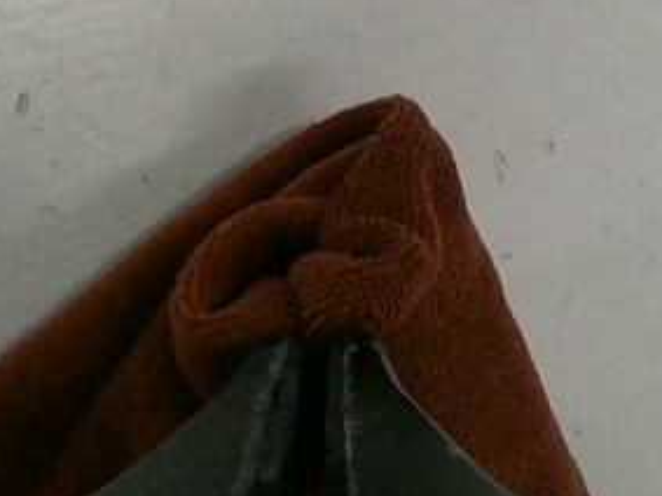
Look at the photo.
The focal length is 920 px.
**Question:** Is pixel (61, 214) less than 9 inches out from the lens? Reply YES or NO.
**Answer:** YES

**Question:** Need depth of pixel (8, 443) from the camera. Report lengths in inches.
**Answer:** around 6.1 inches

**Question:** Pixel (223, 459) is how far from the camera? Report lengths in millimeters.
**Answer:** around 89 millimeters

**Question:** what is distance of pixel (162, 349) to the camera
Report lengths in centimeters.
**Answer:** around 15.8 centimeters

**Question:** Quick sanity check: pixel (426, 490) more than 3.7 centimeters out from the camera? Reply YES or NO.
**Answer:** YES

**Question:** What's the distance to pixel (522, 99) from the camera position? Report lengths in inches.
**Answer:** around 8.0 inches

